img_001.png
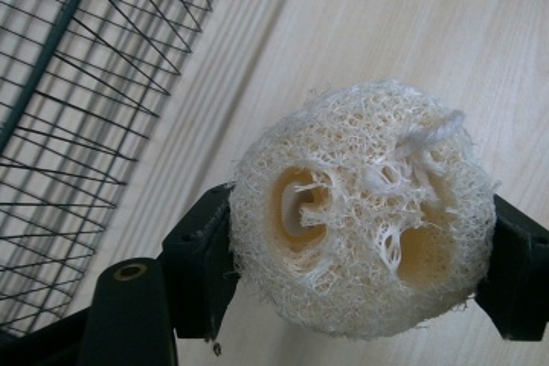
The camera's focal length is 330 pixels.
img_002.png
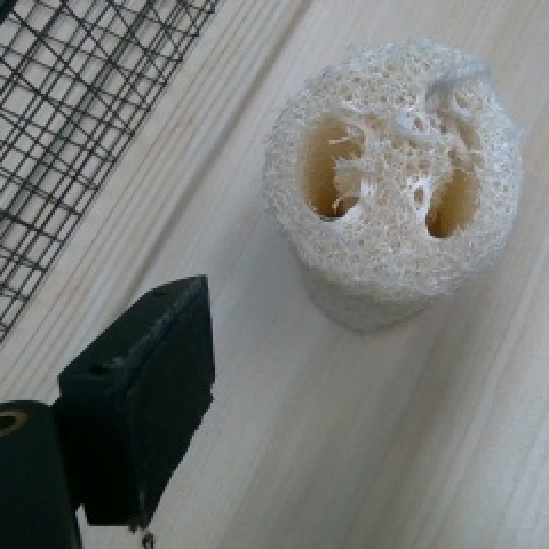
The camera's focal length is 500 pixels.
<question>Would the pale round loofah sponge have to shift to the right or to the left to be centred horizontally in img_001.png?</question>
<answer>Left</answer>
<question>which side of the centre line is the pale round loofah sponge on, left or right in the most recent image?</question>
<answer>Right</answer>
